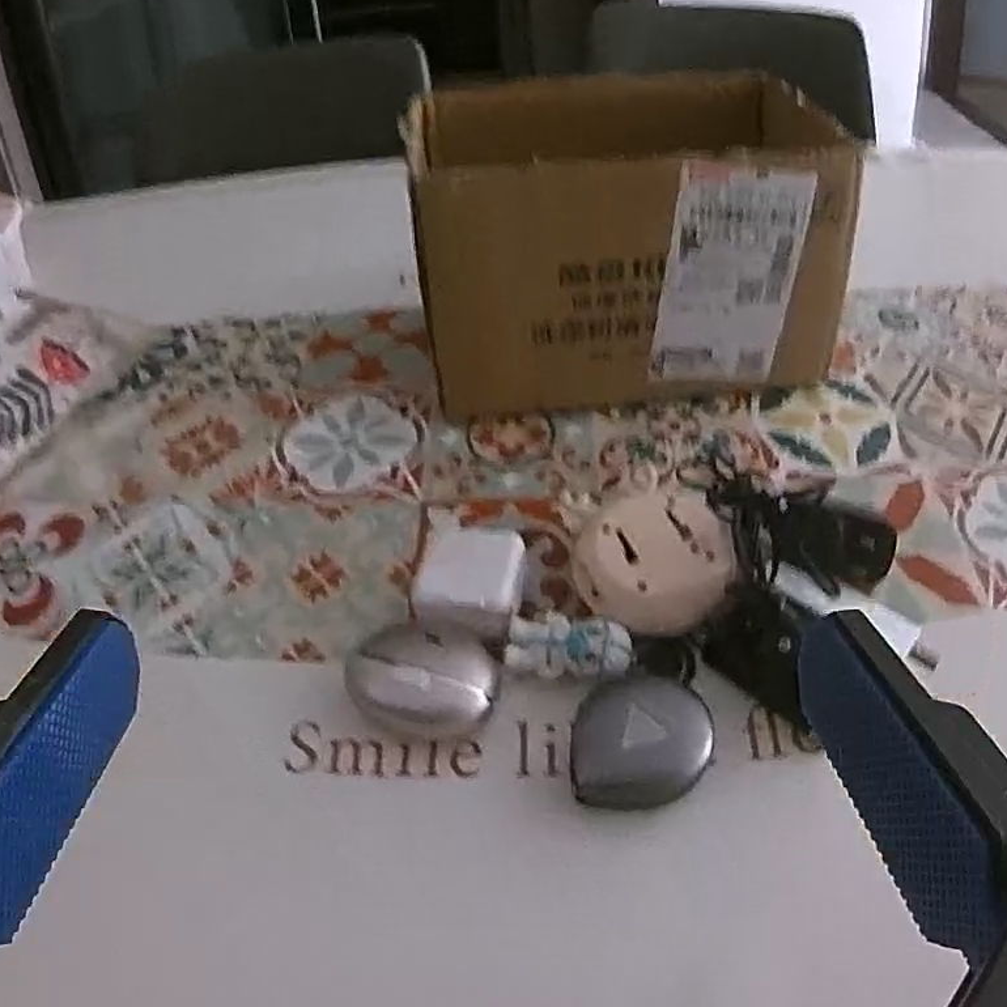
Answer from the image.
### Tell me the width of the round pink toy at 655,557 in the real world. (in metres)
It measures about 0.070 metres.

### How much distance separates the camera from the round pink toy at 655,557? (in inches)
The round pink toy at 655,557 sits about 13.0 inches away.

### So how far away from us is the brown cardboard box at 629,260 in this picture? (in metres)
Maybe 0.397 metres.

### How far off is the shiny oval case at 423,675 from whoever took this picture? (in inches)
11.8 inches or so.

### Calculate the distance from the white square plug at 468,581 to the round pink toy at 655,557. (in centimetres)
Roughly 8.0 centimetres in a straight line.

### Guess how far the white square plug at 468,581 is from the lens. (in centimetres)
Close to 33.7 centimetres.

